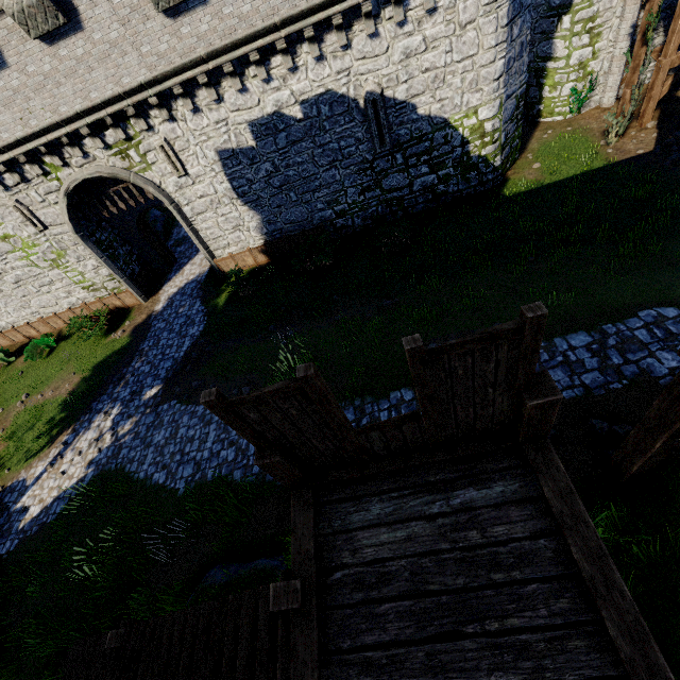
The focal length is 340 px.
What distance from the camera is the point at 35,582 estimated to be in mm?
10141

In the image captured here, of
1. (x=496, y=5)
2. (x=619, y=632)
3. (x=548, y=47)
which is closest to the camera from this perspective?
(x=619, y=632)

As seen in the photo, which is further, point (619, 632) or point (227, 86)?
point (227, 86)

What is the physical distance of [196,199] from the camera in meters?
15.4

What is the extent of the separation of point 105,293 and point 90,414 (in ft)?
24.5

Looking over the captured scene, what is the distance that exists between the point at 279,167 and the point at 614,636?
1627cm

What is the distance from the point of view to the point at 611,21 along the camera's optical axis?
1520 centimetres

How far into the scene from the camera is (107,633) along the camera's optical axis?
7.17 m

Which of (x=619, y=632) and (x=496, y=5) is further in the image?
(x=496, y=5)

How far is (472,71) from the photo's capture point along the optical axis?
504 inches

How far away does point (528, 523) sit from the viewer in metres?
3.69

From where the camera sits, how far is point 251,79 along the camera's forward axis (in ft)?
40.6

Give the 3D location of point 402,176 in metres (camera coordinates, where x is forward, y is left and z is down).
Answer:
(15.49, -2.83, -7.43)

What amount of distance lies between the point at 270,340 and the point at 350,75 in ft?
33.8

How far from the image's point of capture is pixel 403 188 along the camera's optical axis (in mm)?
15906

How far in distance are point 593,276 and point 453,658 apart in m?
10.9

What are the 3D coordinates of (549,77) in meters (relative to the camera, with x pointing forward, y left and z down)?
(17.09, -10.55, -13.22)

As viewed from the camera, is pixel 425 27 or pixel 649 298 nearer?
pixel 649 298

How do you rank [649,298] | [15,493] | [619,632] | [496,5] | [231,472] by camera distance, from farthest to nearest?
[15,493] > [496,5] > [231,472] > [649,298] > [619,632]

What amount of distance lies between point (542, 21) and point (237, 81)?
577 inches

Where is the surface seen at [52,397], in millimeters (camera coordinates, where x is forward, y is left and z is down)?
(16281, 13763, 2773)

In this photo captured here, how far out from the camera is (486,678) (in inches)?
121

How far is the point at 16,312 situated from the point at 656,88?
1313 inches
